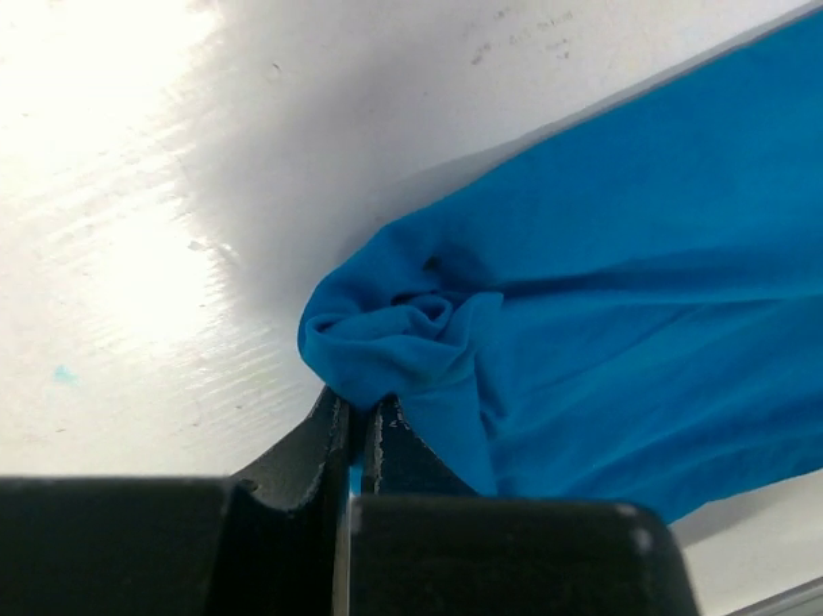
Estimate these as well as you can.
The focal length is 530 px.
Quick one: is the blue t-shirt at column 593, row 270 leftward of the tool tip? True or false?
false

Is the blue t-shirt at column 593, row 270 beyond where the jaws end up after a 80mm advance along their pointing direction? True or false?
false

